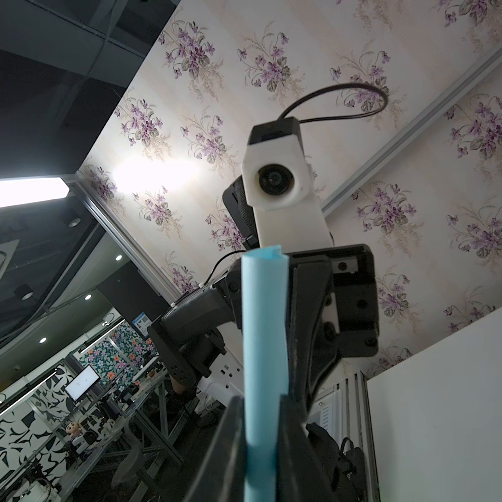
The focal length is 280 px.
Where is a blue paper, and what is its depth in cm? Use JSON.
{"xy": [264, 264], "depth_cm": 6.8}
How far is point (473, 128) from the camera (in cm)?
56.5
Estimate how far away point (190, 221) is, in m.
0.78
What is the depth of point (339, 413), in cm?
68.5
